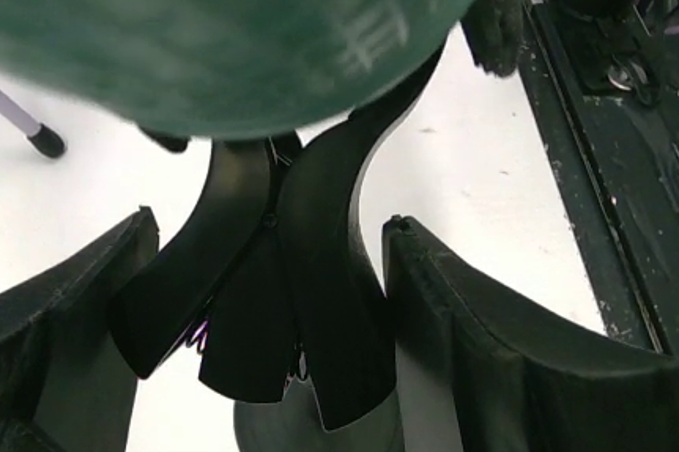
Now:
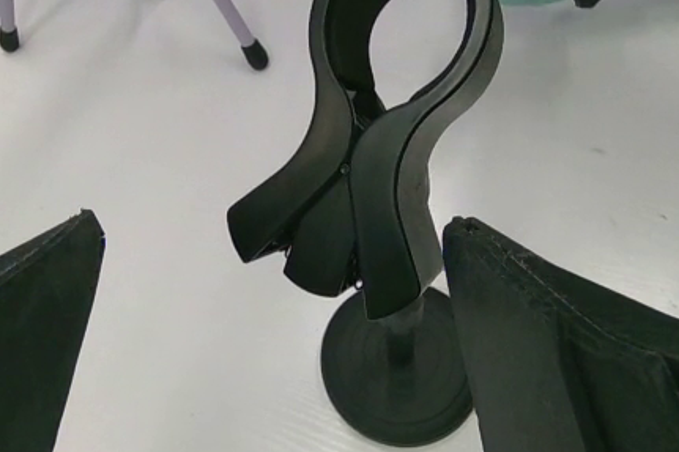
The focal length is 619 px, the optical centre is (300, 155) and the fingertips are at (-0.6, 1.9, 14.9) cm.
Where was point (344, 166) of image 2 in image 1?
[268, 217]
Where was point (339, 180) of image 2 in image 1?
[264, 234]
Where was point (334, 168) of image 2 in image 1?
[256, 220]
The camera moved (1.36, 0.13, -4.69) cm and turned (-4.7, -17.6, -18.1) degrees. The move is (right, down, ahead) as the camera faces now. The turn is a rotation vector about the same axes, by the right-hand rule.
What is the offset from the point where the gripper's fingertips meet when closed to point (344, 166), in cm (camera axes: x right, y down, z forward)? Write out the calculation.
Match in image 1: (268, 217)
Lens distortion: small
With the camera's turn undone = (268, 217) rotated by (4.7, 17.6, 18.1) degrees = (448, 185)
Parallax in x = 448 − 344 = 104 px
Pixels from centre = 448 − 300 = 148 px
Depth = (focal length × move right − pixels from centre × move ahead) ÷ parallax = (619 × 1.36 − 148 × (-4.69)) ÷ 104 = (841.84 − (-694.12)) ÷ 104 = 1535.96 ÷ 104 = 14.8 cm
Right of the camera = (x − centre x) × depth ÷ focal length = (344 − 300) × 14.8 ÷ 619 = 1.1 cm
Down from the camera = (y − centre y) × depth ÷ focal length = (166 − 155) × 14.8 ÷ 619 = 0.3 cm
From the fingertips = (right, down, depth) − fingertips = (1.1, 0.3, 14.8) − (-0.6, 1.9, 14.9) = (1.7, -1.6, -0.1) cm
Is that point where the fingertips would close? maybe
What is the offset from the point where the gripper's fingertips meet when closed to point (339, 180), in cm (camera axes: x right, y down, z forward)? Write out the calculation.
Match in image 1: (264, 234)
Lens distortion: small
With the camera's turn undone = (264, 234) rotated by (4.7, 17.6, 18.1) degrees = (438, 200)
Parallax in x = 438 − 339 = 99 px
Pixels from centre = 438 − 300 = 138 px
Depth = (focal length × move right − pixels from centre × move ahead) ÷ parallax = (619 × 1.36 − 138 × (-4.69)) ÷ 99 = (841.84 − (-647.22)) ÷ 99 = 1489.06 ÷ 99 = 15.0 cm
Right of the camera = (x − centre x) × depth ÷ focal length = (339 − 300) × 15.0 ÷ 619 = 0.9 cm
Down from the camera = (y − centre y) × depth ÷ focal length = (180 − 155) × 15.0 ÷ 619 = 0.6 cm
From the fingertips = (right, down, depth) − fingertips = (0.9, 0.6, 15.0) − (-0.6, 1.9, 14.9) = (1.5, -1.3, 0.1) cm
Is that point where the fingertips would close? maybe
